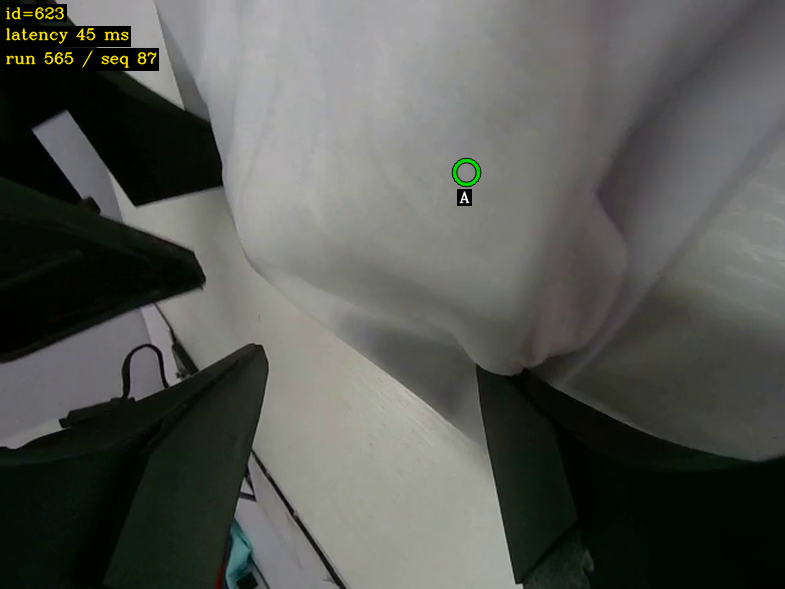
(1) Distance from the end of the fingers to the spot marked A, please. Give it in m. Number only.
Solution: 0.07
